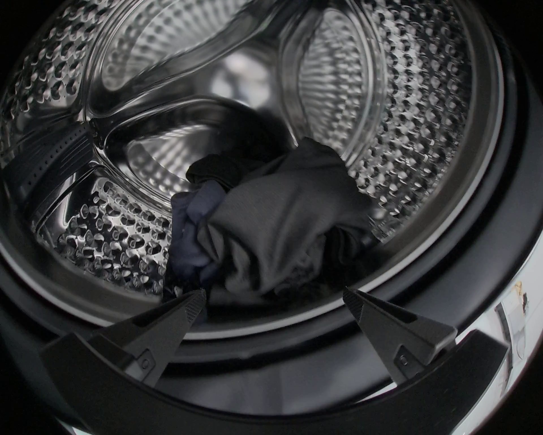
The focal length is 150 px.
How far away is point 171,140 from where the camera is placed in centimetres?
17.5

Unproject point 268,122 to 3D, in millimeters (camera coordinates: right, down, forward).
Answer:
(-3, -131, 183)

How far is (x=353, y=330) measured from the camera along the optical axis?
78mm

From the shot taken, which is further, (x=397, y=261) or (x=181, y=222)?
(x=181, y=222)

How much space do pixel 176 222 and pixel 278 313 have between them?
4.73 inches

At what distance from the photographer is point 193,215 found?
114mm

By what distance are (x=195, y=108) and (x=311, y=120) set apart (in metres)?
0.168

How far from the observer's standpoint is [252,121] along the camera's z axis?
18.1 cm

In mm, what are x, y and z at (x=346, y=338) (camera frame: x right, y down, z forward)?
(52, 83, 75)

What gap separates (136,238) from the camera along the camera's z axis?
16.8 cm

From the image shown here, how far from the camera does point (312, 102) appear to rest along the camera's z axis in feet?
0.590

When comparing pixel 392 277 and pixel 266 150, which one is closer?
pixel 392 277

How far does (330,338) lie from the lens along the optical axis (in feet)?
0.253

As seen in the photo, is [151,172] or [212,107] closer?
[212,107]

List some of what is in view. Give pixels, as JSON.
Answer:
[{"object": "drum", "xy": [418, 113]}]

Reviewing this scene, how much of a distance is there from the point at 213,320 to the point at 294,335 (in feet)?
0.192

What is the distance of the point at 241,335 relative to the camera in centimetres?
8.0

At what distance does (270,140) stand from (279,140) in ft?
0.042
